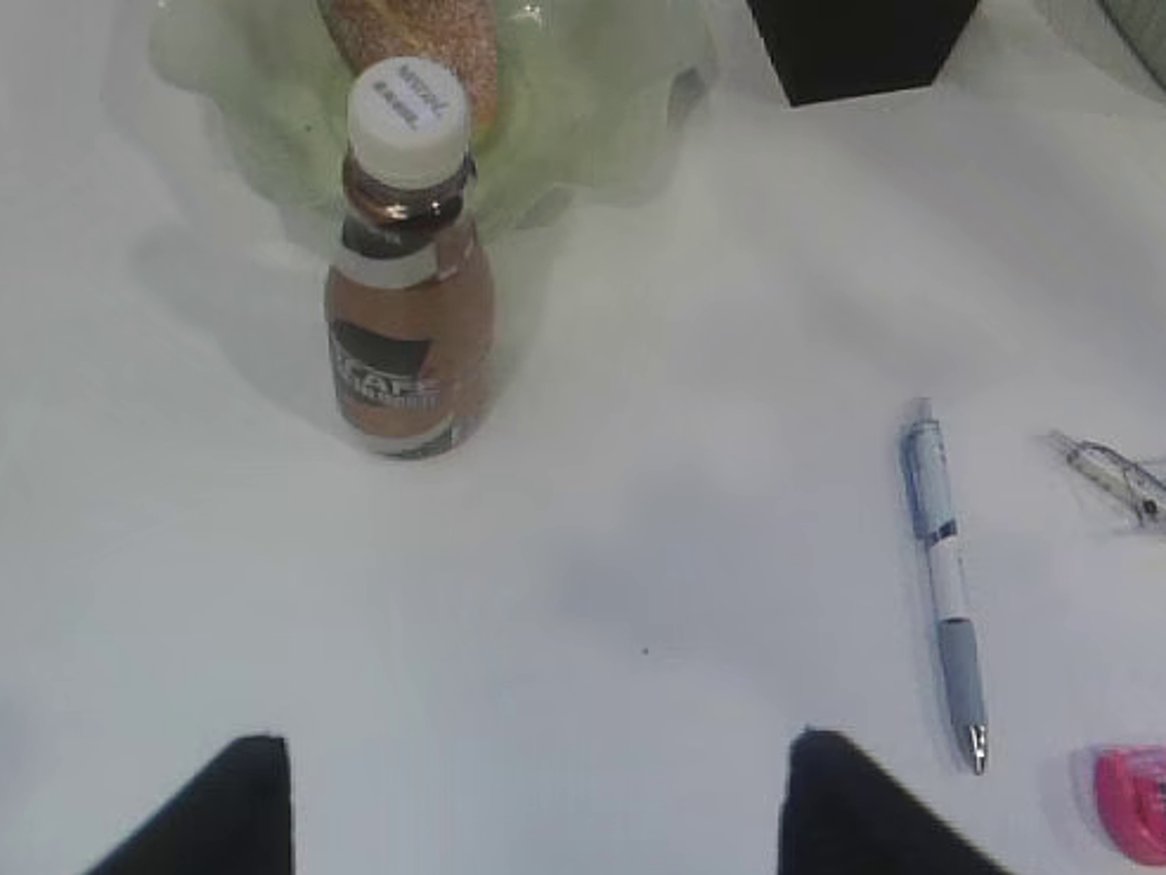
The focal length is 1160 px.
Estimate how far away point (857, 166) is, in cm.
52.0
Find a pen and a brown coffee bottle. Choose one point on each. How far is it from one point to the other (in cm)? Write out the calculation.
Pen: pixel (933, 511), depth ≈ 44.5 cm
Brown coffee bottle: pixel (407, 282), depth ≈ 34.6 cm
Difference across the image ≈ 20.3 cm
Depth difference = 44.5 − 34.6 = 9.9 cm
Straight-line distance = √(difference across the image² + depth difference²) = √(20.3² + 9.9²) = 22.6 cm
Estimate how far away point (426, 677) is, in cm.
41.2
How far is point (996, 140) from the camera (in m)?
0.53
